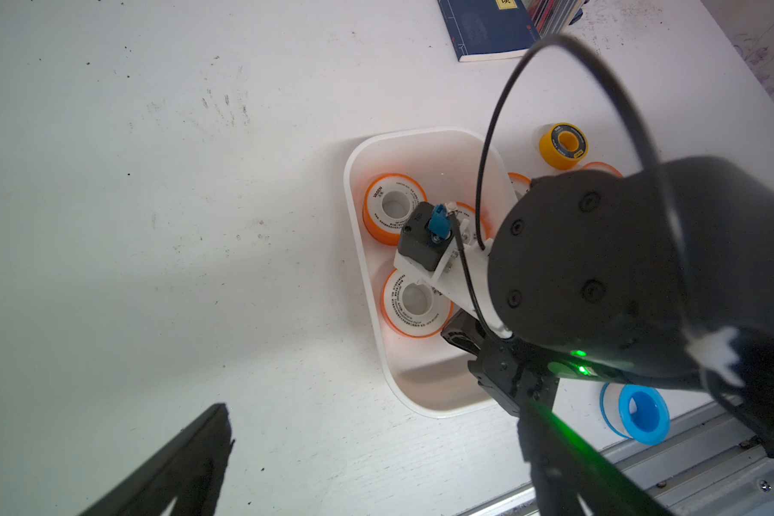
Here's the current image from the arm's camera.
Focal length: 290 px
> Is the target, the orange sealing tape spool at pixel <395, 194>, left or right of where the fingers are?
Right
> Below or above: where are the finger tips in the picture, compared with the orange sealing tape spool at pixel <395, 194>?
Below
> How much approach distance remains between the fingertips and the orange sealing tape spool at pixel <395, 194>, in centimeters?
About 25 centimeters
